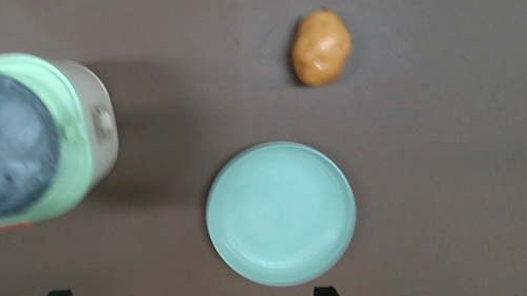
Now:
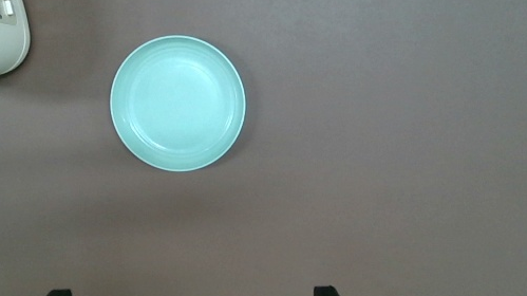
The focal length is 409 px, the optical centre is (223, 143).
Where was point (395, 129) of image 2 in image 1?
[510, 237]
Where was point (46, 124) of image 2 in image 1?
[129, 232]
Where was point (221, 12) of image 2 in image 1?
[328, 114]
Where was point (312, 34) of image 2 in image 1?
[425, 138]
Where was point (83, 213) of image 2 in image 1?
out of view
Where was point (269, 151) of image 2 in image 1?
[375, 261]
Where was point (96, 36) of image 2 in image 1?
[190, 138]
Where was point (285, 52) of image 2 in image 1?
[396, 157]
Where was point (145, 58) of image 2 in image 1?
[246, 165]
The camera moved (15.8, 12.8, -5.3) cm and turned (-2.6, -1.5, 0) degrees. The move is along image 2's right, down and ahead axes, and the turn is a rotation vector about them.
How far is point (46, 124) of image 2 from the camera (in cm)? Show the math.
Match in image 1: (129, 232)
Lens distortion: small
Corrected for the turn = (129, 232) rotated by (2.6, 1.5, 0) degrees = (141, 212)
Shift in x = 141 - 46 = 95 px
Pixels from centre = 141 - 223 = -82 px
Depth = (focal length × move right - pixels from centre × move ahead) / shift = (409 × 15.8 - (-82) × (-5.3)) / 95 = (6462.2 - 434.6) / 95 = 6027.6 / 95 = 63.4 cm
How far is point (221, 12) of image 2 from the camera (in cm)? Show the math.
Match in image 1: (328, 114)
Lens distortion: small
Corrected for the turn = (328, 114) rotated by (2.6, 1.5, 0) degrees = (340, 95)
Shift in x = 340 - 221 = 119 px
Pixels from centre = 340 - 223 = 117 px
Depth = (focal length × move right - pixels from centre × move ahead) / shift = (409 × 15.8 - 117 × (-5.3)) / 119 = (6462.2 - (-620.1)) / 119 = 7082.3 / 119 = 59.5 cm
